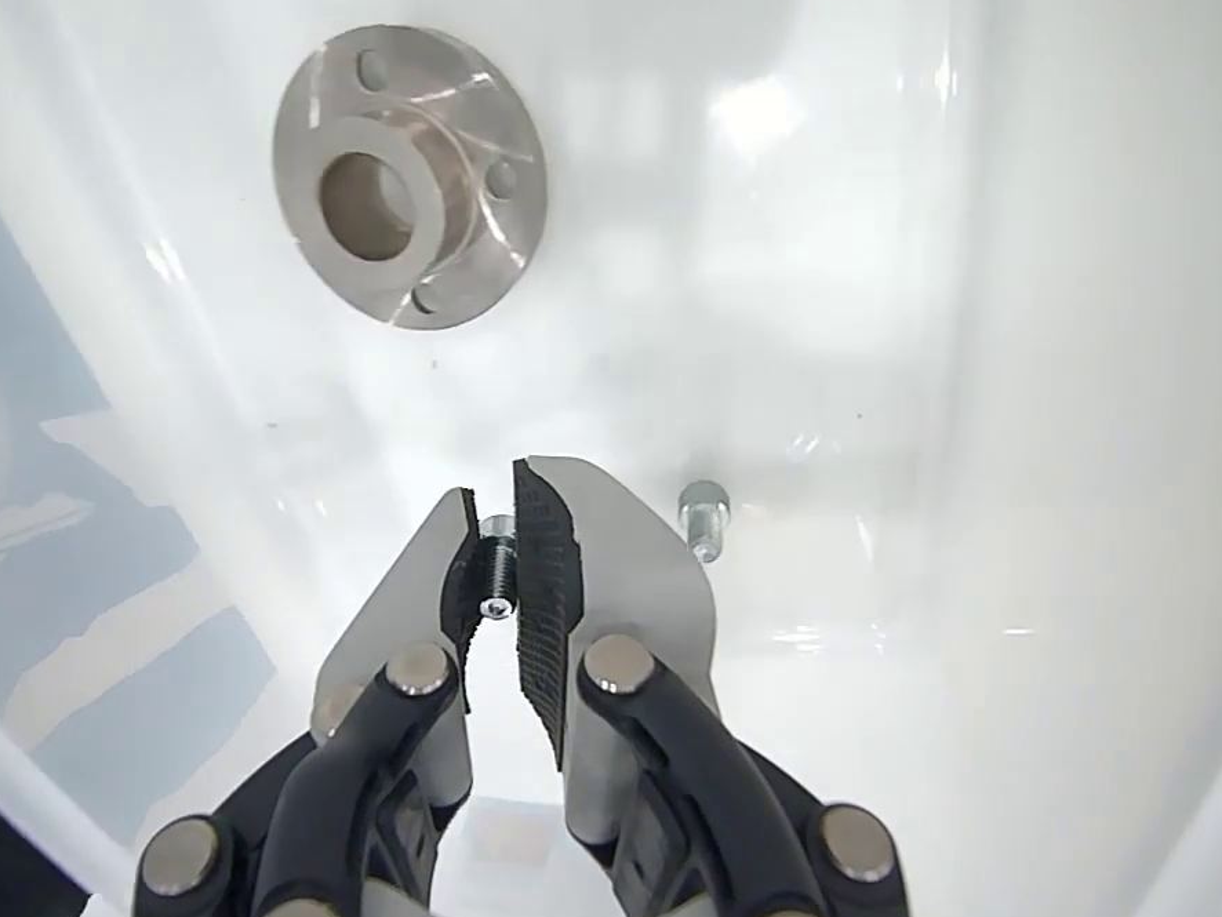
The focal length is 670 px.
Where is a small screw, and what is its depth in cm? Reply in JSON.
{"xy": [493, 572], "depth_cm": 12.0}
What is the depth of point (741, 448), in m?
0.155
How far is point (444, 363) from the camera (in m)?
0.160
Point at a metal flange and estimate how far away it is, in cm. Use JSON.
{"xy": [410, 174], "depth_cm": 11.1}
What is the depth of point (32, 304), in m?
0.175
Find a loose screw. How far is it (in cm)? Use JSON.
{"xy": [704, 517], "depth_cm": 15.7}
